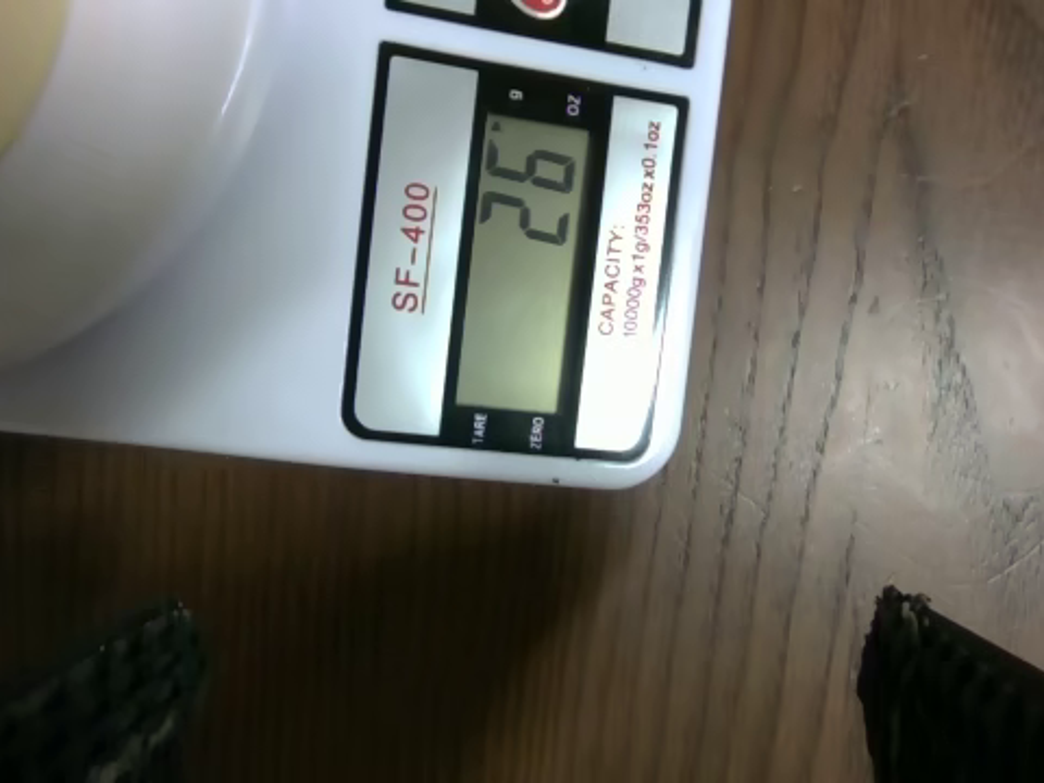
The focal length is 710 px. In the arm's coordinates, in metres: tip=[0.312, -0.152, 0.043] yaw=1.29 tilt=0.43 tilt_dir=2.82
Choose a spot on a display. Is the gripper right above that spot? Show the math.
Display: at (531, 151)
Going straight down, the gripper lands at: (530, 547)
Error right in the picture ≈ 0.000 m
Error up in the picture ≈ 0.076 m
Picture right, in the arm's axes = (cos(yaw), sin(yaw)) = (cos(1.29), sin(1.29)) = (0.277, 0.961)
Picture up, in the arm's axes = (-sin(yaw), cos(yaw)) = (-0.961, 0.277)
Move = error right * picture right + error up * picture up = 0.000 * (0.277, 0.961) + 0.076 * (-0.961, 0.277) = (-0.073, 0.021) m
Target = tip + move = (0.312, -0.152) + (-0.073, 0.021) = (0.239, -0.131) m
Length of the move = sqrt((-0.073)^2 + 0.021^2) = 0.076 m
Lined up (within 0.02 m)? 0.076 >= 0.02, so no
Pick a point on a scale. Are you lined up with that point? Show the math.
Scale: at (412, 314)
Going straight down, the gripper lands at: (530, 547)
Error right in the picture ≈ -0.022 m
Error up in the picture ≈ 0.046 m
Picture right, in the arm's axes = (cos(yaw), sin(yaw)) = (cos(1.29), sin(1.29)) = (0.277, 0.961)
Picture up, in the arm's axes = (-sin(yaw), cos(yaw)) = (-0.961, 0.277)
Move = error right * picture right + error up * picture up = -0.022 * (0.277, 0.961) + 0.046 * (-0.961, 0.277) = (-0.050, -0.008) m
Target = tip + move = (0.312, -0.152) + (-0.050, -0.008) = (0.262, -0.160) m
Length of the move = sqrt((-0.050)^2 + (-0.008)^2) = 0.051 m
Lined up (within 0.02 m)? 0.051 >= 0.02, so no
